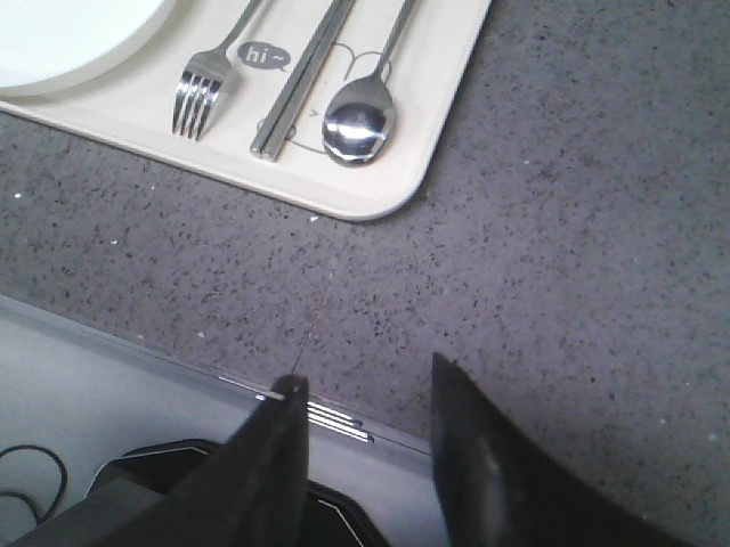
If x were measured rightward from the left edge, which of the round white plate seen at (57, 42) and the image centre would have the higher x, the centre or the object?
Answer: the centre
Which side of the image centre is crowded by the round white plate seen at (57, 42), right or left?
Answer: left
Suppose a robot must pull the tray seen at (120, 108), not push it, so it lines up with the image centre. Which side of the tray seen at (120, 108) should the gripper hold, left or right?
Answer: right
